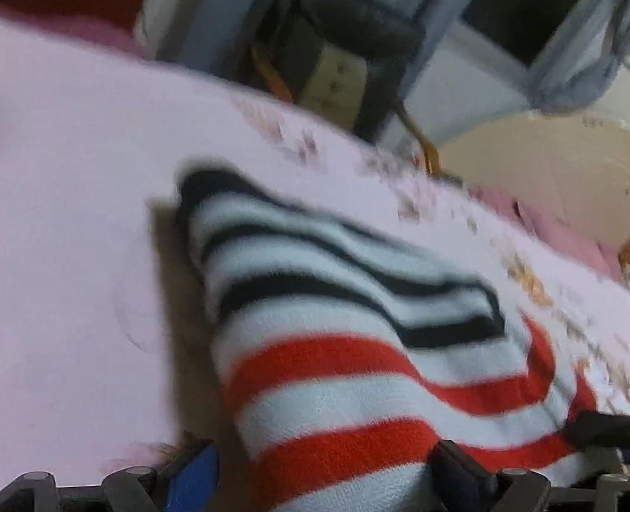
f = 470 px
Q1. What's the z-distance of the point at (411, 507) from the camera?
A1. The depth at the point at (411, 507) is 11.5 cm.

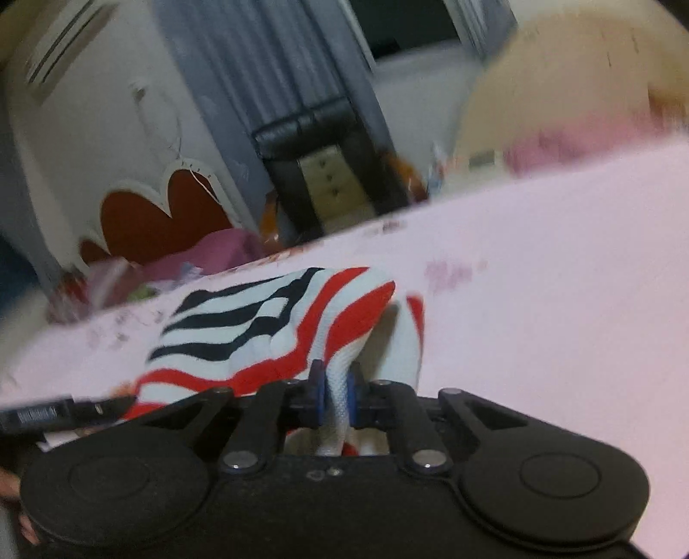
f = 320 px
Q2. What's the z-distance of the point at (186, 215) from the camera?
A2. The depth at the point at (186, 215) is 154.3 cm.

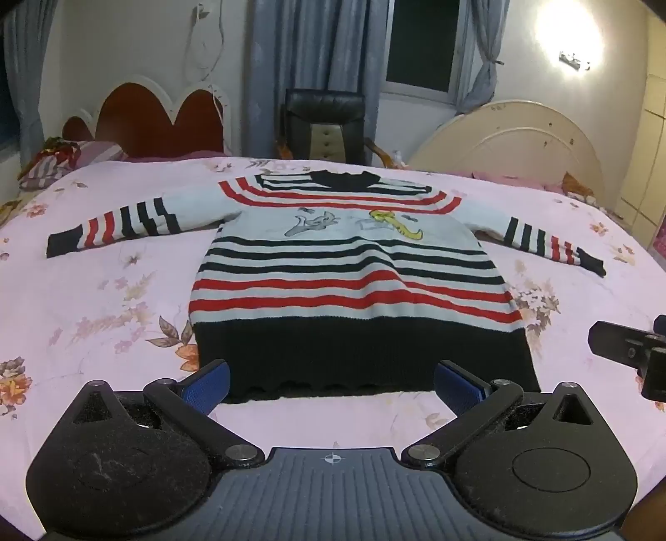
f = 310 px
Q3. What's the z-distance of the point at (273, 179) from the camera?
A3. The depth at the point at (273, 179) is 61.3 cm.

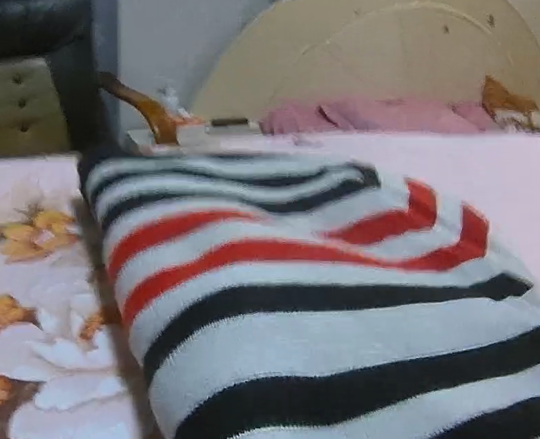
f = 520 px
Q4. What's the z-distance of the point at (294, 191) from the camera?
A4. The depth at the point at (294, 191) is 32.8 cm.

